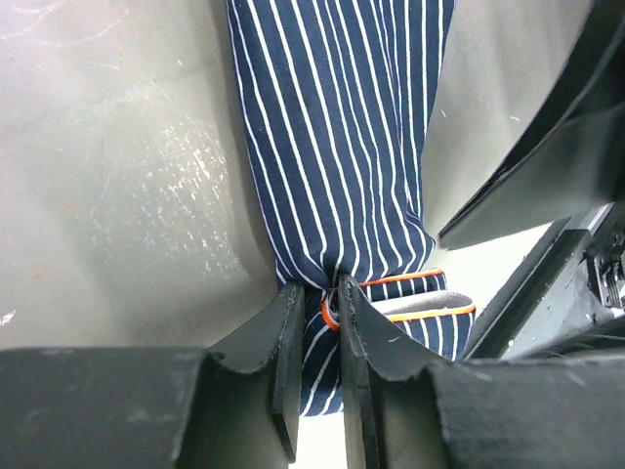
Checking: how far is the orange waistband seen at (410,278) from my camera right now?
[A] 0.16 m
[B] 0.10 m
[C] 0.04 m
[D] 0.06 m
A
Is the distance from the camera to the point at (302,62) greater than the distance to the point at (493,107)?
[A] Yes
[B] No
B
Is the striped underwear seen at (342,126) nearer than 0.1 m to the camera or not?
[A] No
[B] Yes
A
what depth is the point at (30,296) at
[A] 0.41 m
[B] 0.05 m
[C] 0.20 m
[D] 0.10 m
D
Work out how far the point at (523,311) is from the camera's viewpoint.
[A] 0.28 m
[B] 0.42 m
A
